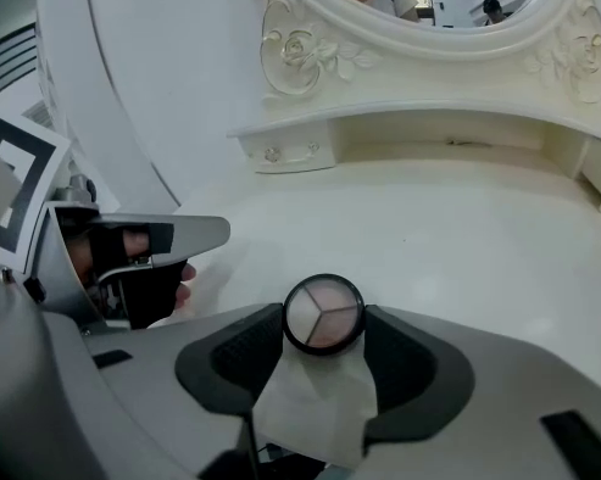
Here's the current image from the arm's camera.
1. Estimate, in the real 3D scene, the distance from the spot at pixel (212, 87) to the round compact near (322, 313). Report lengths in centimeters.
56
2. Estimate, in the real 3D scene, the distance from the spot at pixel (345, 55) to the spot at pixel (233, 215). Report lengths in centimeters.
32
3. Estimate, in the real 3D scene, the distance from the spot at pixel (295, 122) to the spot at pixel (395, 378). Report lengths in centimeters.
27
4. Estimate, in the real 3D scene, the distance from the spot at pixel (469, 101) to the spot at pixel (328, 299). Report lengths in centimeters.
25
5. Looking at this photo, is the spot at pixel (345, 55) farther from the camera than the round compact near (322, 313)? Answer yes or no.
yes
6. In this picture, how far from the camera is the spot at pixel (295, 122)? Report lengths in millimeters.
212
